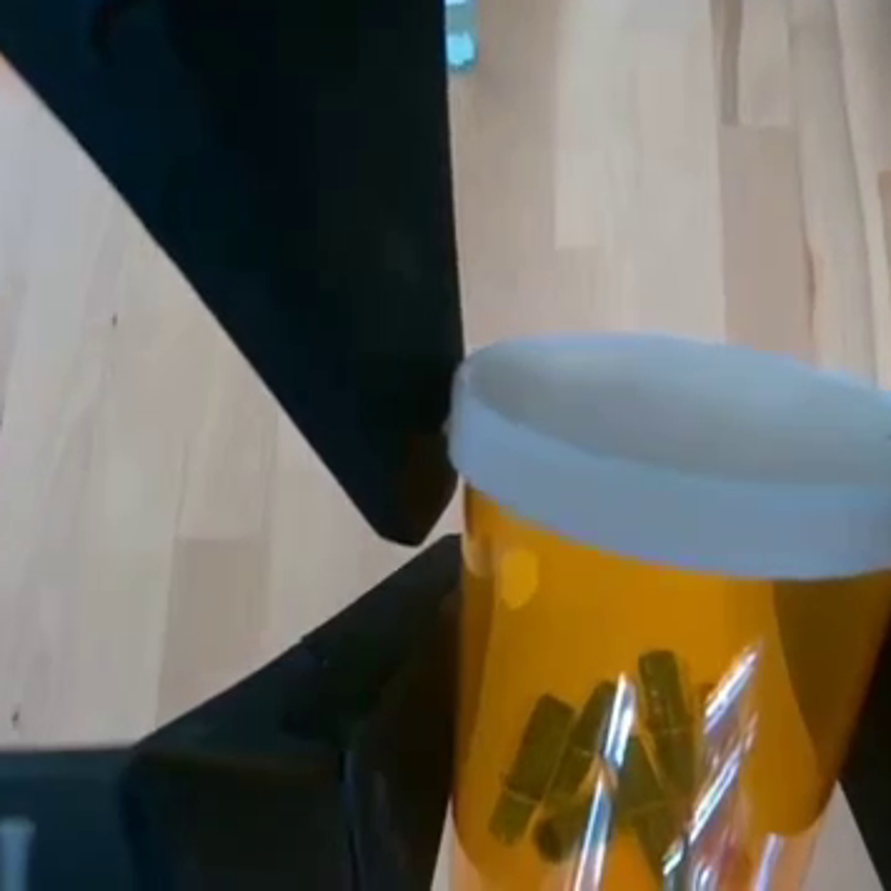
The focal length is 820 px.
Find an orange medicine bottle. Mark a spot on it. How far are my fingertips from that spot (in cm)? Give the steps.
Where the fingertips would meet: pixel (635, 579), depth ≈ 10.9 cm
Orange medicine bottle: pixel (664, 646), depth ≈ 6.5 cm
Ahead = object depth - fingertip depth = 6.5 - 10.9 = -4.4 cm
Right of the fingertips ≈ -0.2 cm
Down from the fingertips ≈ -0.2 cm
Total distance = √(ahead² + right² + down²) = √((-4.4)² + (-0.2)² + (-0.2)²) = 4.4 cm
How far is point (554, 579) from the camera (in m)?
0.066
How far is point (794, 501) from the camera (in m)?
0.061
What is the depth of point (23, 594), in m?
0.390
